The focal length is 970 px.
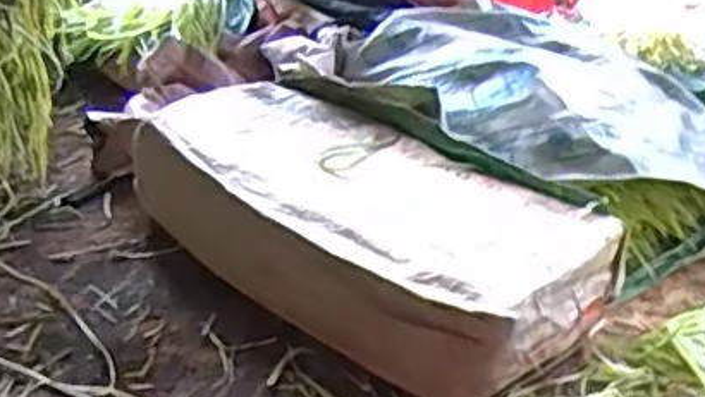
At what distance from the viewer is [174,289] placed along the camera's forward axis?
1.346 m

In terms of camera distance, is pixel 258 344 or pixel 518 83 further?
pixel 518 83

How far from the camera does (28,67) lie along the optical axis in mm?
1468

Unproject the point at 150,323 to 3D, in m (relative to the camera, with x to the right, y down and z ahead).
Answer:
(-0.270, 0.168, 1.287)

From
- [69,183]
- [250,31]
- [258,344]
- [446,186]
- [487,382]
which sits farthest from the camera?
[250,31]

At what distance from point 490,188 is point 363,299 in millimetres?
312

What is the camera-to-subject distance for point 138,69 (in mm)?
1686

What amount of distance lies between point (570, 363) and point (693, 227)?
48.7 cm

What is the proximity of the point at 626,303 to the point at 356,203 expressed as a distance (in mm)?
439

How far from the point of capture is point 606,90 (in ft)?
5.576

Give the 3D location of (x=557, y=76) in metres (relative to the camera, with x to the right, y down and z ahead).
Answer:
(0.355, -0.211, 1.683)

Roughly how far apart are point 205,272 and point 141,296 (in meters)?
0.099

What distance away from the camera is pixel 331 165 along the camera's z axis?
1.404m

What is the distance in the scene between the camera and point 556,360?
4.153 feet

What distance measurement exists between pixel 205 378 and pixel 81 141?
661 mm

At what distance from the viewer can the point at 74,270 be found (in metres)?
1.397

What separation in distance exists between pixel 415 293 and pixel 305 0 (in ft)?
3.434

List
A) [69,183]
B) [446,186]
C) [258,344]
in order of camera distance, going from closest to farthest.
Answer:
[258,344] → [446,186] → [69,183]

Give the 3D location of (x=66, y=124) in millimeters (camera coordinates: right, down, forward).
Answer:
(-526, -136, 1750)

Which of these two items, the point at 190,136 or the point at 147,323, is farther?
the point at 190,136

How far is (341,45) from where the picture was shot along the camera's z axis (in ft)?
5.927

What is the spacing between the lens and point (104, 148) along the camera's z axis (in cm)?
160.5

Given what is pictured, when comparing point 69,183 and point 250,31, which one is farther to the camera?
point 250,31
